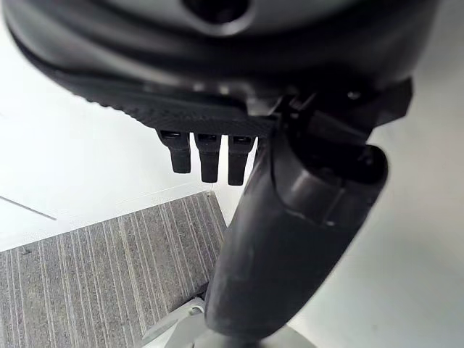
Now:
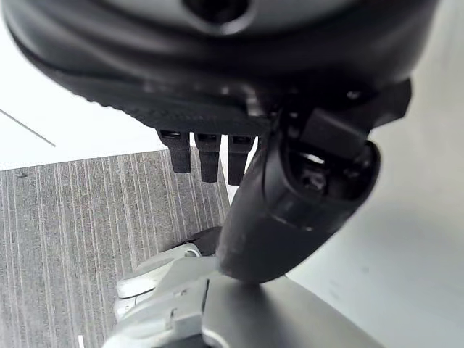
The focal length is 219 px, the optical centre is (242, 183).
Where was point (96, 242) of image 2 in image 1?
[102, 310]
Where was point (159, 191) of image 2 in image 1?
[162, 245]
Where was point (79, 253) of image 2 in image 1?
[86, 325]
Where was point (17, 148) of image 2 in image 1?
[20, 227]
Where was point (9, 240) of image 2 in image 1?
[16, 321]
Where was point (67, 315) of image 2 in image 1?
out of view
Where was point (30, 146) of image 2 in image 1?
[31, 223]
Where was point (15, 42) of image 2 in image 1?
on the gripper
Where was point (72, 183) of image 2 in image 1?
[75, 252]
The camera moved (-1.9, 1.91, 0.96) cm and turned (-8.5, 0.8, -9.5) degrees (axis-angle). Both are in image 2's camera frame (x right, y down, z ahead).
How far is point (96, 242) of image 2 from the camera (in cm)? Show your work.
Match in image 1: (102, 310)
Lens distortion: small
With the camera's turn undone = (102, 310) rotated by (8.5, -0.8, 9.5) degrees = (91, 248)
Shift in y = 248 - 242 = 6 px, too small to triangulate
Estimated depth ~ 56.7 cm
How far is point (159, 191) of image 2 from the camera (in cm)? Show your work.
Match in image 1: (162, 245)
Lens distortion: small
With the camera's turn undone = (162, 245) rotated by (8.5, -0.8, 9.5) degrees = (154, 198)
Shift in y = 198 - 191 = 7 px, too small to triangulate
Estimated depth ~ 62.1 cm
